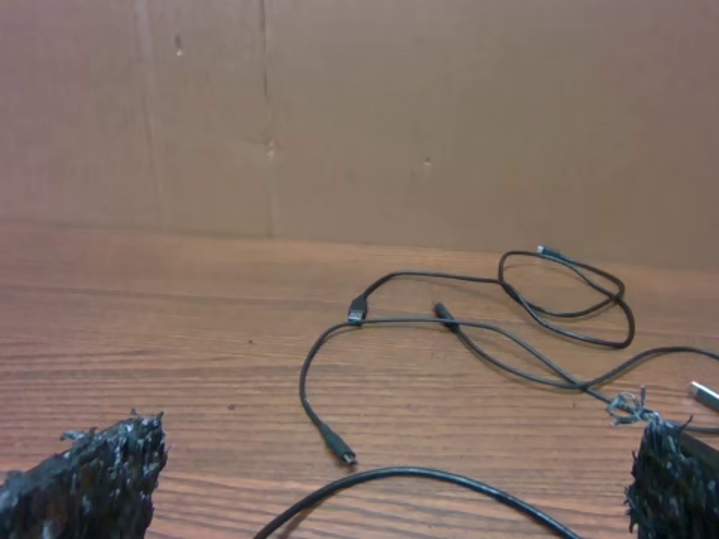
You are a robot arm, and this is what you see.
| range to the small plug at pixel 339,448 | 12.4 inches. |
| end effector lateral offset to the small plug at pixel 339,448 | 1.7 inches left. |
| Cam-frame TCP up/down to face the small plug at pixel 339,448 | Down. |
